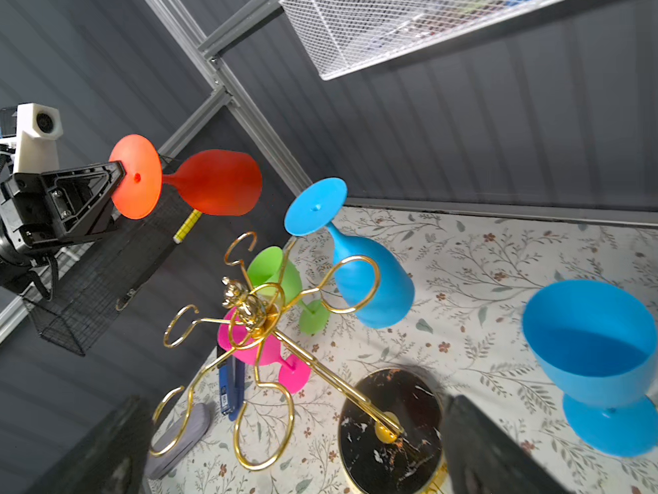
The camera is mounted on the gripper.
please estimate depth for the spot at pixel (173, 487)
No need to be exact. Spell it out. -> sixty-three centimetres
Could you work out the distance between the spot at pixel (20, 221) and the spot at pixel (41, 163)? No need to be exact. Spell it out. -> eight centimetres
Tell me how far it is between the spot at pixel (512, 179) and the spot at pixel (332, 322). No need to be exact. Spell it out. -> forty centimetres
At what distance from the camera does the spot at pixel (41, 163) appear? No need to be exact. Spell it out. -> thirty-three centimetres
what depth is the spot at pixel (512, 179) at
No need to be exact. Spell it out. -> fifty-nine centimetres
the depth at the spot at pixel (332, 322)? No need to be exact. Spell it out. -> sixty-seven centimetres
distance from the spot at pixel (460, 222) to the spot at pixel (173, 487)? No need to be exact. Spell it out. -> seventy centimetres
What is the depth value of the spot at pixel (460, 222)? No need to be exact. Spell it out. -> sixty-four centimetres
